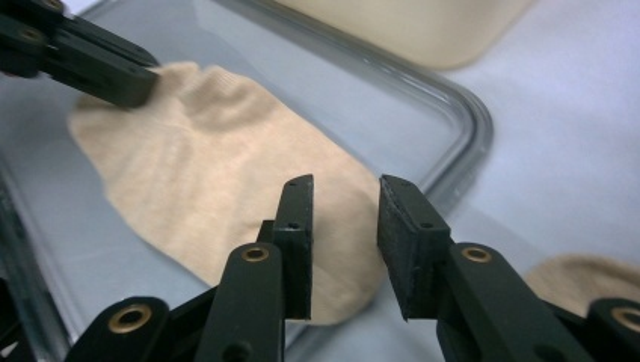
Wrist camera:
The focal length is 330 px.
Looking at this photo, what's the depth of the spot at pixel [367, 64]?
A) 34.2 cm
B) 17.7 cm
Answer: B) 17.7 cm
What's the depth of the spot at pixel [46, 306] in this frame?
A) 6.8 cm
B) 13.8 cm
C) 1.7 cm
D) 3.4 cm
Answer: B) 13.8 cm
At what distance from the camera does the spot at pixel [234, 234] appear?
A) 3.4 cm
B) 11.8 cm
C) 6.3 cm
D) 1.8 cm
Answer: B) 11.8 cm
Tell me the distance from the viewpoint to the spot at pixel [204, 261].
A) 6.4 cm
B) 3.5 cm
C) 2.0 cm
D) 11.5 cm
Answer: D) 11.5 cm
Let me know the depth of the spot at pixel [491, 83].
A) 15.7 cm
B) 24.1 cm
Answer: A) 15.7 cm
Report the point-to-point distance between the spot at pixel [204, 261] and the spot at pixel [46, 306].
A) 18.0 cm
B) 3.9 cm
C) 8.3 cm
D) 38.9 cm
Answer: C) 8.3 cm
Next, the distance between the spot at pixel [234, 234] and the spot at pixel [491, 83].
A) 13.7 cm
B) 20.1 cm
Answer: A) 13.7 cm
